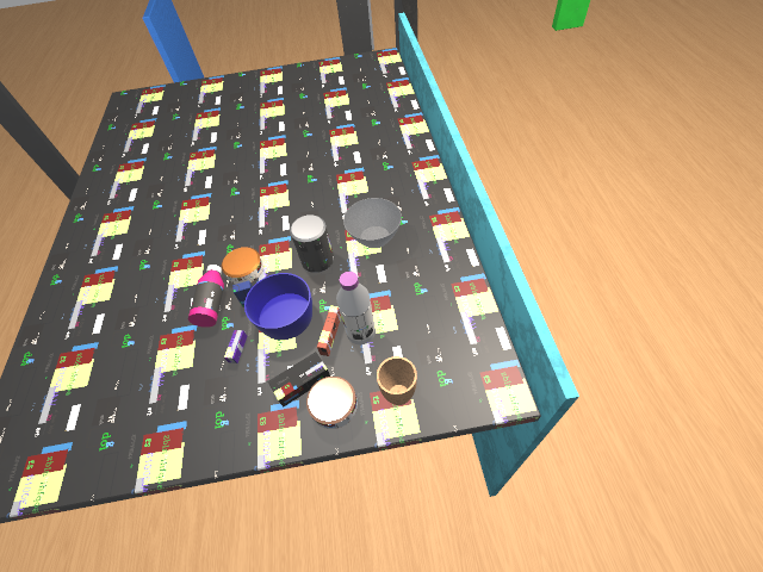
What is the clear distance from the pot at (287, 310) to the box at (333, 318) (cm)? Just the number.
3.4
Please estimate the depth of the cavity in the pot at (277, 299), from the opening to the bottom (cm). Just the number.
5.8
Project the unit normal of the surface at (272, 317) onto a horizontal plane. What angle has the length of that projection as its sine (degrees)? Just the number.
0
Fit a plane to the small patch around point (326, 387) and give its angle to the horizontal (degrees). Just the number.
0
